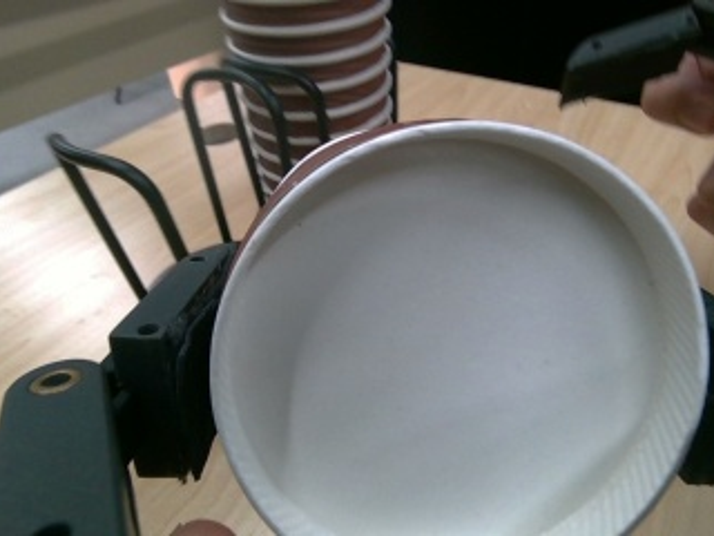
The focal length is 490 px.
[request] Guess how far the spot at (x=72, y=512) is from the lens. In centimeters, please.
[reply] 4.8 centimeters
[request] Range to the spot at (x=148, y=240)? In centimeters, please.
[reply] 35.7 centimeters
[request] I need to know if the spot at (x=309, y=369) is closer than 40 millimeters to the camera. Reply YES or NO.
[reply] NO
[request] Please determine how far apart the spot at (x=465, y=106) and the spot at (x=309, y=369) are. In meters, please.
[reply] 0.473 meters
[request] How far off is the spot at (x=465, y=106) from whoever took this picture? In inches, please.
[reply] 19.6 inches
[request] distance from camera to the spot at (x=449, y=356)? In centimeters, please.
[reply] 7.7 centimeters
